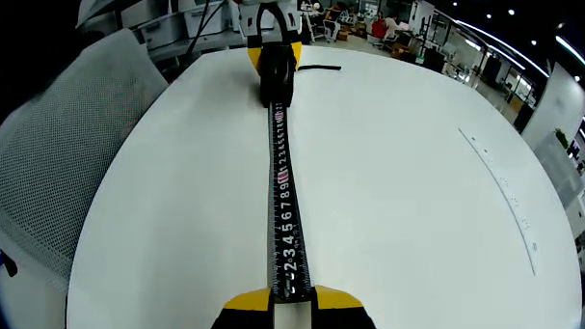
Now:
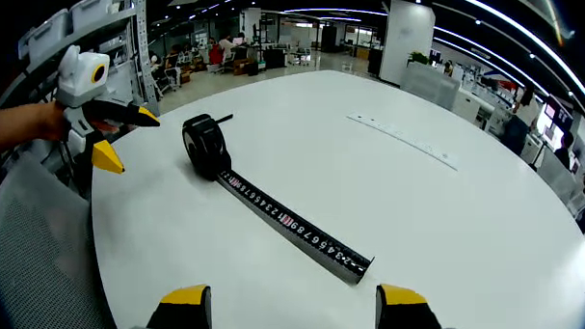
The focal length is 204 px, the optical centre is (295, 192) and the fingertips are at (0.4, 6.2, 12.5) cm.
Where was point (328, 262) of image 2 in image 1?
[272, 247]
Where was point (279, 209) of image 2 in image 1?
[286, 161]
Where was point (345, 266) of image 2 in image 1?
[281, 269]
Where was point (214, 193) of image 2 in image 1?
[255, 118]
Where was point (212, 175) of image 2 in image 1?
[266, 100]
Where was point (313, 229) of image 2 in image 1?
[294, 203]
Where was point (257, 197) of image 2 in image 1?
[282, 139]
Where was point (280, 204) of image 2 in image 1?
[290, 158]
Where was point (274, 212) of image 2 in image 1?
[281, 162]
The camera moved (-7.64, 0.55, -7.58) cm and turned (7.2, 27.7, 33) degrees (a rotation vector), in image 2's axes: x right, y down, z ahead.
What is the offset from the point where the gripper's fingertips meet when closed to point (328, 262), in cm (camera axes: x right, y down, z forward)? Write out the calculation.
In image 1: (272, 247)
Lens distortion: small
With the camera's turn undone = (272, 247) rotated by (-7.2, -27.7, -33) degrees = (212, 321)
Parallax in x = 212 - 328 = -116 px
Pixels from centre = 212 - 295 = -83 px
Depth = (focal length * move right - pixels from centre * move ahead) / parallax = (204 * (-7.64) - (-83) * (-7.58)) / (-116) = (-1558.56 - 629.14) / (-116) = -2187.7 / (-116) = 18.9 cm
Right of the camera: about 3.2 cm
Down from the camera: about 6.8 cm
From the fingertips = (right, down, depth) - fingertips = (3.2, 6.8, 18.9) - (0.4, 6.2, 12.5) = (2.8, 0.6, 6.4) cm
Would the fingertips close on that exact spot? no
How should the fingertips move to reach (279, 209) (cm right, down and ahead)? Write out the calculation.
In image 1: (286, 161)
Lens distortion: small
With the camera's turn undone = (286, 161) rotated by (-7.2, -27.7, -33) degrees = (171, 226)
Parallax in x = 171 - 279 = -108 px
Pixels from centre = 171 - 295 = -124 px
Depth = (focal length * move right - pixels from centre * move ahead) / parallax = (204 * (-7.64) - (-124) * (-7.58)) / (-108) = (-1558.56 - 939.92) / (-108) = -2498.48 / (-108) = 23.1 cm
Right of the camera = (x - centre x) * depth / focal length = (279 - 295) * 23.1 / 204 = -1.8 cm
Down from the camera = (y - centre y) * depth / focal length = (209 - 192) * 23.1 / 204 = 1.9 cm
From the fingertips = (right, down, depth) - fingertips = (-1.8, 1.9, 23.1) - (0.4, 6.2, 12.5) = (-2.2, -4.3, 10.6) cm
Would the fingertips close on that exact spot? no
